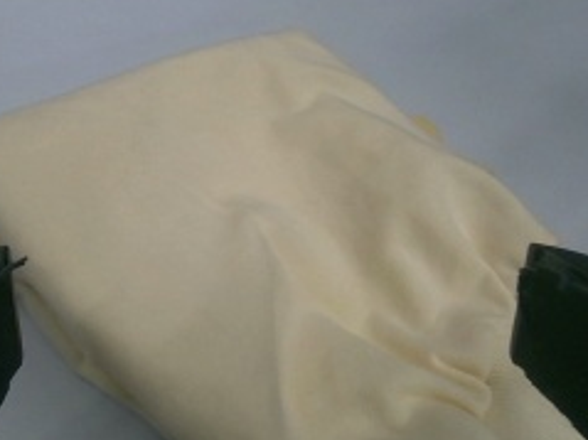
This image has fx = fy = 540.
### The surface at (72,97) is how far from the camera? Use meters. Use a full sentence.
Along the camera's viewing axis, the surface at (72,97) is 0.166 m out.

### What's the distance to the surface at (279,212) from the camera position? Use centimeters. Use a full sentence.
Looking through the camera, the surface at (279,212) is about 17.5 cm away.

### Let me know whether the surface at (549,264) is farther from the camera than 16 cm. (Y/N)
N

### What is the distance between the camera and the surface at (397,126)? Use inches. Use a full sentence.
In camera coordinates, the surface at (397,126) has a depth of 7.8 in.

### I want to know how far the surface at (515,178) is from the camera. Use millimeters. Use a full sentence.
The surface at (515,178) lies at roughly 280 mm from the camera.

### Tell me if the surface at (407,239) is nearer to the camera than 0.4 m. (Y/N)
Y

